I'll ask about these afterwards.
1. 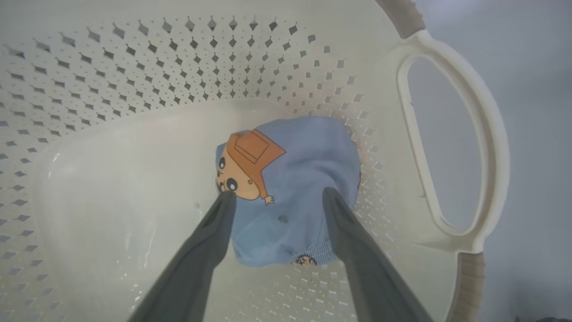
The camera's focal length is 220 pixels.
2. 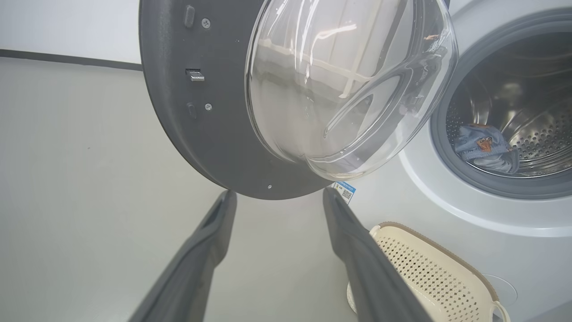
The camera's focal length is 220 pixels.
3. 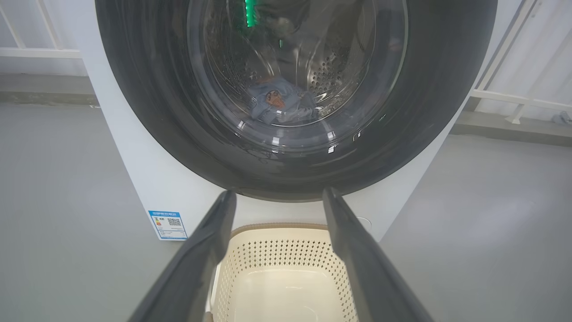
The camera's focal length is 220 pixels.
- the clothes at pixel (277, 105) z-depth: 43.2 cm.
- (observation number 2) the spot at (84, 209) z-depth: 54.4 cm.
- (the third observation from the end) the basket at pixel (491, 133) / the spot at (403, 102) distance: 4.1 cm.
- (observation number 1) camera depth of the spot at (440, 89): 29.1 cm.
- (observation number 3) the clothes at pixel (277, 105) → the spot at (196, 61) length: 16.8 cm.
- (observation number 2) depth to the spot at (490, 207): 46.4 cm.
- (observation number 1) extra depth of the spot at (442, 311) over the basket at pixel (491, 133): 2.4 cm.
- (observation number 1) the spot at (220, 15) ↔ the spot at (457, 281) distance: 17.9 cm.
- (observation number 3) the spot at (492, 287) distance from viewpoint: 53.4 cm.
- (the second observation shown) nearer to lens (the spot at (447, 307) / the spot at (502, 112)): The spot at (447, 307).
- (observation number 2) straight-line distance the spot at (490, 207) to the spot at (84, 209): 97.2 cm.
